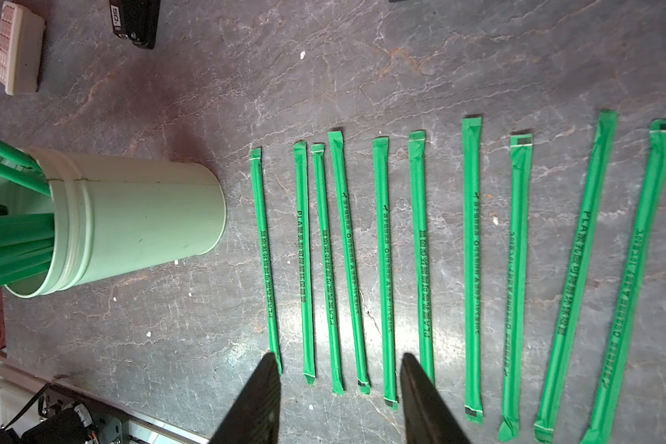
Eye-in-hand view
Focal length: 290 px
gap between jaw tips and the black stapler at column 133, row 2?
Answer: The Euclidean distance from the gripper fingertips to the black stapler at column 133, row 2 is 44.3 centimetres.
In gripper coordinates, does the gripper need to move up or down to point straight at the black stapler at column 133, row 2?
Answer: To aim directly at the black stapler at column 133, row 2, the end effector must shift, in its own frame, up.
